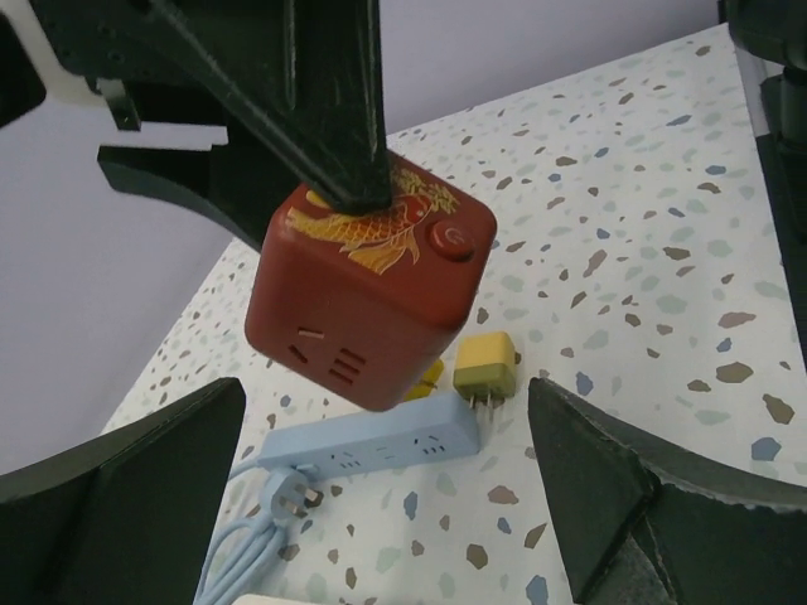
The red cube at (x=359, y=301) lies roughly 3.6 cm from the fingertips.
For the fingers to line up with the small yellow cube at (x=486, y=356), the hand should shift 6.3 cm to the right.
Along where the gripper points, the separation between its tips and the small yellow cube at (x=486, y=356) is 13.2 cm.
